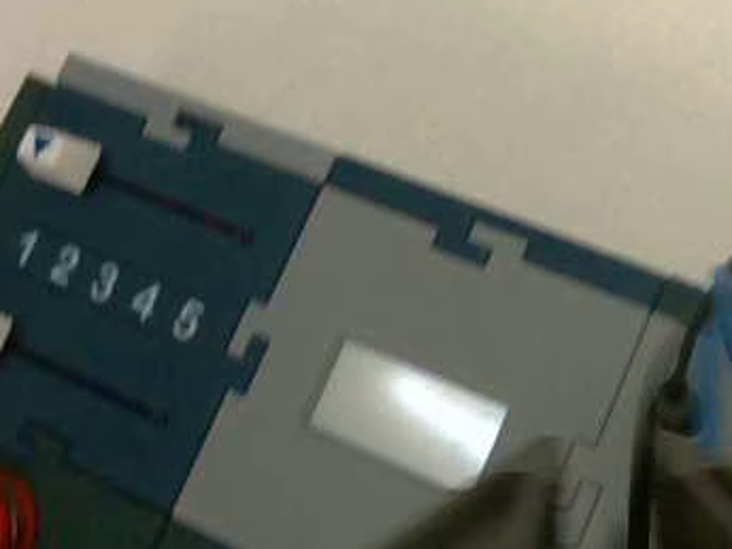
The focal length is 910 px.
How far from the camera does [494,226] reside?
0.789ft

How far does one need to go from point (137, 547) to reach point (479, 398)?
3.98 inches

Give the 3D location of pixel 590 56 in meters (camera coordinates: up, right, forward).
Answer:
(0.083, 0.085, 0.335)

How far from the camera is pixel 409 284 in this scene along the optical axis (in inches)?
9.67

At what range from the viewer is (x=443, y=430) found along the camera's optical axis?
0.23 m

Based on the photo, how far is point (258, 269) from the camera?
26.3 centimetres

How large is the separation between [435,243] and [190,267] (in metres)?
0.07

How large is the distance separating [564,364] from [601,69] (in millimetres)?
152

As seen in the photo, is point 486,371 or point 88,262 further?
point 88,262

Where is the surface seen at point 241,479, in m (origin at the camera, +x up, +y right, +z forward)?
(-0.055, -0.032, 0.250)

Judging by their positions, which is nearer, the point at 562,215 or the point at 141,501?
the point at 141,501

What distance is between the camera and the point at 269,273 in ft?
0.86

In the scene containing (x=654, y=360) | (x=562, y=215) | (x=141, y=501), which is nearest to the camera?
(x=654, y=360)

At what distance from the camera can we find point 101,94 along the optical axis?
0.30 m

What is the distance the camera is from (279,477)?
24.6cm

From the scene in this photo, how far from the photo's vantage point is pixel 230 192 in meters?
0.27

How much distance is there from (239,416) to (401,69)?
16.8cm
